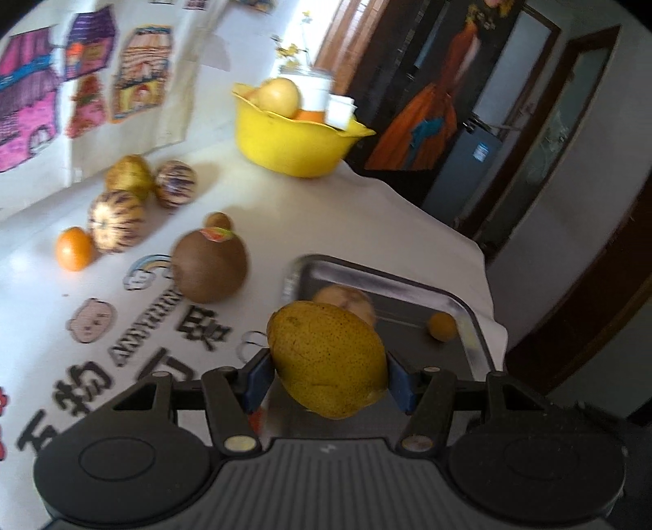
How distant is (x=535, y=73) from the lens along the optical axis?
1.43m

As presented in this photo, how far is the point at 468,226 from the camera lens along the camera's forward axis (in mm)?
2245

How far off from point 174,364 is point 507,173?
2.42 m

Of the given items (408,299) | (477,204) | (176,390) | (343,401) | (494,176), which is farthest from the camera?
(477,204)

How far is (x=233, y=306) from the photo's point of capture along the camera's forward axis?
0.22 metres

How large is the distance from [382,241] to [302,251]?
12.6cm

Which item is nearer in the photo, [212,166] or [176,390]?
[176,390]

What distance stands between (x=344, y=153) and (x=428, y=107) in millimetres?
641

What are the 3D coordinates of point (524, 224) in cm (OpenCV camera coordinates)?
(103.0, -31.4, 133.3)

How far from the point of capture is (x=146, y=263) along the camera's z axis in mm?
217

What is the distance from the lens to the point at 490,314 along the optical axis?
362 millimetres

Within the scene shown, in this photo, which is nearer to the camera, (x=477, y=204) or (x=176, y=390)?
(x=176, y=390)

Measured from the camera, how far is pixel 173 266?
18.7 centimetres

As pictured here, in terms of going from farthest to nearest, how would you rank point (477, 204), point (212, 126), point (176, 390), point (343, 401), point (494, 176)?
1. point (477, 204)
2. point (494, 176)
3. point (212, 126)
4. point (343, 401)
5. point (176, 390)

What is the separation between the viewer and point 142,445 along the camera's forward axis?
0.05 meters

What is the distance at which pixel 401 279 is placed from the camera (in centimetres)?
30.6

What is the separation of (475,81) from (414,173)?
51.0 cm

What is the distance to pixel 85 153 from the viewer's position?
0.19 meters

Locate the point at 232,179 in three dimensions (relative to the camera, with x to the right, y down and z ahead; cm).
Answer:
(-12.3, -13.2, 35.8)

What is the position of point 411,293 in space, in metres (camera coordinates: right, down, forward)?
(0.085, 0.010, 0.303)

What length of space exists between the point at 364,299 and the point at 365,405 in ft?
0.34

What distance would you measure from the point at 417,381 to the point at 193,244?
162 mm

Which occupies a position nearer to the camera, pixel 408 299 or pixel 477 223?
pixel 408 299
